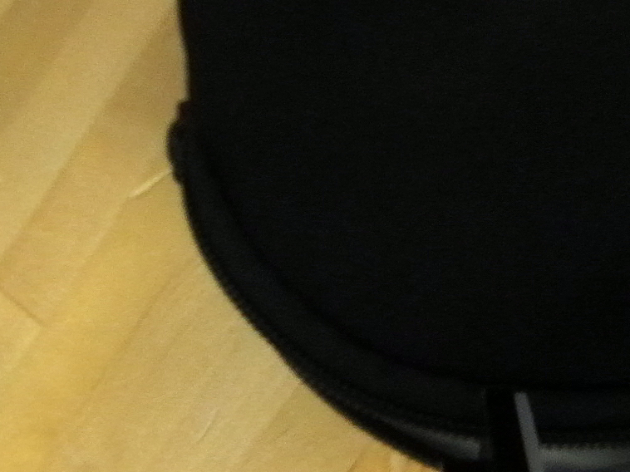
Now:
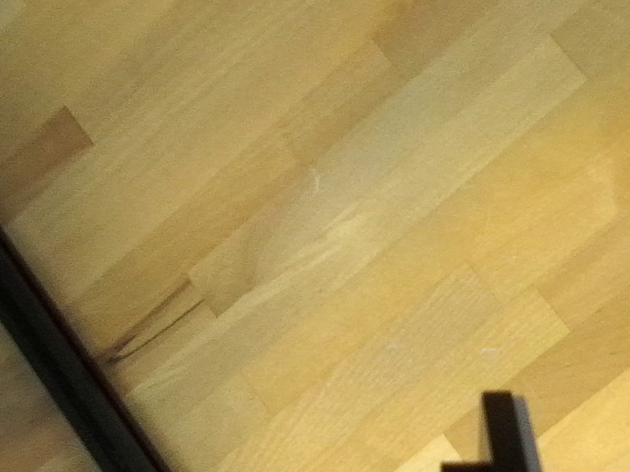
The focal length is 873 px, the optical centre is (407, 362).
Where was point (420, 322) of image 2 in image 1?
out of view
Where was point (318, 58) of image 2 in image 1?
out of view
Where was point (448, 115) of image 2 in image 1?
out of view
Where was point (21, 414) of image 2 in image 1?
out of view
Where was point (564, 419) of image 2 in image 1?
out of view
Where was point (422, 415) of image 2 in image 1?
out of view
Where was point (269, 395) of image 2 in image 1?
out of view
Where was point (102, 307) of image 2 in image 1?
out of view
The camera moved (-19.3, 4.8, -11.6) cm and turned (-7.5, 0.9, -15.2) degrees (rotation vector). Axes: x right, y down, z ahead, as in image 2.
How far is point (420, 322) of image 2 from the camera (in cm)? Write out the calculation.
In image 1: out of view, so can't triangulate
Depth ≈ 40.5 cm
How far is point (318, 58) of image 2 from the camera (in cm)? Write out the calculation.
In image 1: out of view, so can't triangulate
Depth ≈ 42.2 cm
